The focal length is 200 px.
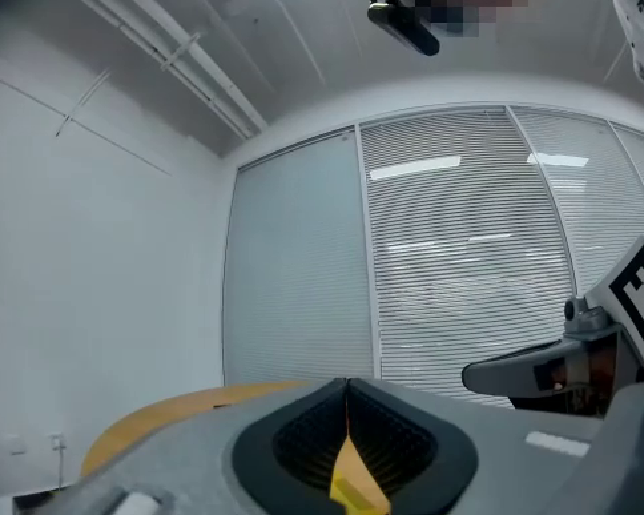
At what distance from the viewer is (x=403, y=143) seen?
1.22 metres

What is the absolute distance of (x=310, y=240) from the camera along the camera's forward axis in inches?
50.50

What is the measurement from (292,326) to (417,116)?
5.579 ft

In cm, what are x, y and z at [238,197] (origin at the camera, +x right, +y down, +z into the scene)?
(-72.6, -52.9, 171.8)

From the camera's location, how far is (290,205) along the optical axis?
4.710ft

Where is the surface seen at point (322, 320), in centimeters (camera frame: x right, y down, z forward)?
(0.0, 35.3, 110.1)

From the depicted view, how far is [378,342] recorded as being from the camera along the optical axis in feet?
3.07

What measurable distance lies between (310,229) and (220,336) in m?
1.03

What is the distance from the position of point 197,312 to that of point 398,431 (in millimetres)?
1674

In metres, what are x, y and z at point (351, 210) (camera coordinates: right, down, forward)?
(0.179, -0.289, 1.224)

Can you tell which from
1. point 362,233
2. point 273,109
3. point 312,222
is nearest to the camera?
point 362,233

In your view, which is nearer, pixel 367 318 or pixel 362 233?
pixel 367 318

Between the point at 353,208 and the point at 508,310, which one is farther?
the point at 353,208

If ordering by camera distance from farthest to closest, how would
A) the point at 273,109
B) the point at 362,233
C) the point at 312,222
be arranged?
the point at 273,109 > the point at 312,222 > the point at 362,233

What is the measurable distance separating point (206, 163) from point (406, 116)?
5.907ft

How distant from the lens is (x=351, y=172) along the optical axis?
1.31m

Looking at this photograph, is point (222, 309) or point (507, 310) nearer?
point (507, 310)

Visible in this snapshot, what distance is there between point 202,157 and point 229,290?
134.5 cm

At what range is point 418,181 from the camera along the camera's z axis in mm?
1105

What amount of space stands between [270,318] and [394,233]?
91.8 centimetres

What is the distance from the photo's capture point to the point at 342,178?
1.32 metres

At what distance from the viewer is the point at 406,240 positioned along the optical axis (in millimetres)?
1037

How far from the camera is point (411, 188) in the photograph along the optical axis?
43.61 inches
